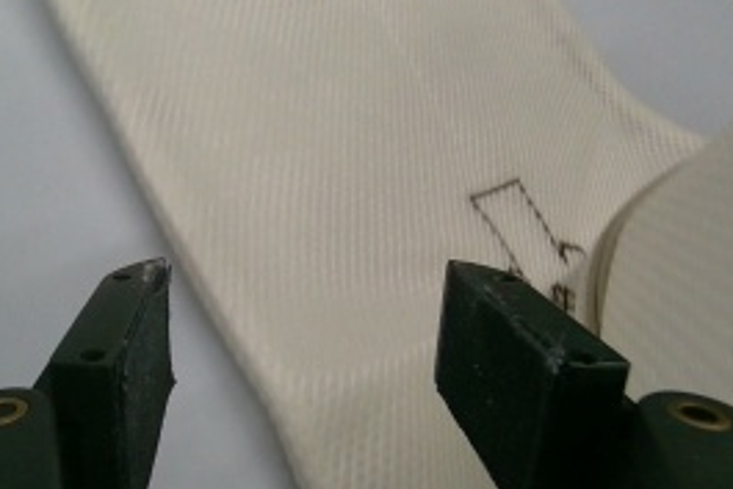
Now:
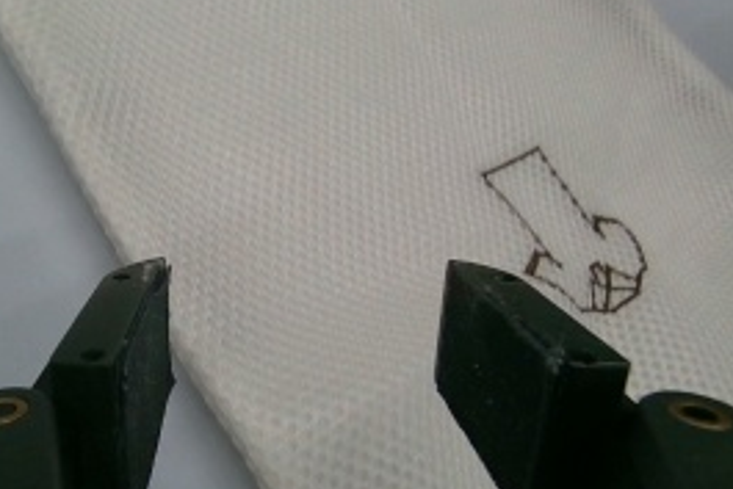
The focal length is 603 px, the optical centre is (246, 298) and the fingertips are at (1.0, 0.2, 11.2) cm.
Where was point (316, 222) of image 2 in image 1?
[329, 223]
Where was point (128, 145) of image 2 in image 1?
[176, 146]
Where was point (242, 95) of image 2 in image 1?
[270, 113]
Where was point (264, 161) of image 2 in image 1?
[287, 170]
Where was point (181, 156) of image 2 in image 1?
[218, 159]
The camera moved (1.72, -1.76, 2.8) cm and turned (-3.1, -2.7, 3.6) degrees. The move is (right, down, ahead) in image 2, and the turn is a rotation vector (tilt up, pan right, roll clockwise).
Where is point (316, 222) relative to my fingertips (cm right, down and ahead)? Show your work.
In image 1: (329, 223)
Lens distortion: small
Corrected for the turn = (329, 223) rotated by (3.1, 2.7, -3.6) degrees = (353, 183)
Parallax in y = 183 - 222 = -39 px
Pixels from centre = 183 - 298 = -115 px
Depth = (focal length * move down - pixels from centre * move ahead) / parallax = (603 * (-1.76) - (-115) * 2.8) / (-39) = (-1061.28 - (-322)) / (-39) = -739.28 / (-39) = 19.0 cm
Right of the camera = (x - centre x) * depth / focal length = (316 - 246) * 19.0 / 603 = 2.2 cm
Down from the camera = (y - centre y) * depth / focal length = (222 - 298) * 19.0 / 603 = -2.4 cm
From the fingertips = (right, down, depth) - fingertips = (2.2, -2.4, 19.0) - (1.0, 0.2, 11.2) = (1.2, -2.6, 7.8) cm
Between the fingers? no
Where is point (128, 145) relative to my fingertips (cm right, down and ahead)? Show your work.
In image 1: (176, 146)
Lens distortion: small
Corrected for the turn = (176, 146) rotated by (3.1, 2.7, -3.6) degrees = (193, 116)
Parallax in x = 193 - 128 = 65 px
Pixels from centre = 193 - 246 = -53 px
Depth = (focal length * move right - pixels from centre * move ahead) / parallax = (603 * 1.72 - (-53) * 2.8) / 65 = (1037.16 - (-148.4)) / 65 = 1185.56 / 65 = 18.2 cm
Right of the camera = (x - centre x) * depth / focal length = (128 - 246) * 18.2 / 603 = -3.6 cm
Down from the camera = (y - centre y) * depth / focal length = (145 - 298) * 18.2 / 603 = -4.6 cm
From the fingertips = (right, down, depth) - fingertips = (-3.6, -4.6, 18.2) - (1.0, 0.2, 11.2) = (-4.6, -4.8, 7.0) cm
Between the fingers? no
